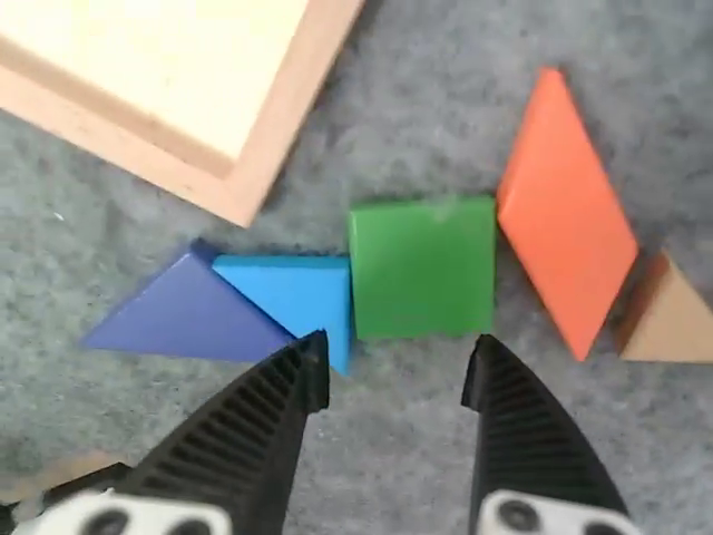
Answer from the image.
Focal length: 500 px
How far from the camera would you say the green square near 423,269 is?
It's about 124 millimeters away.
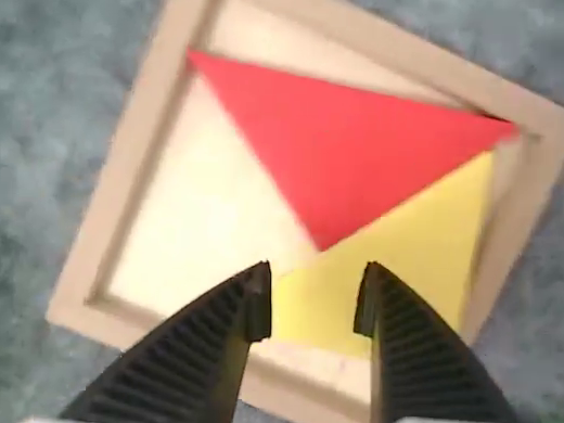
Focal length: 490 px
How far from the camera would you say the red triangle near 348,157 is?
It's about 145 millimeters away.
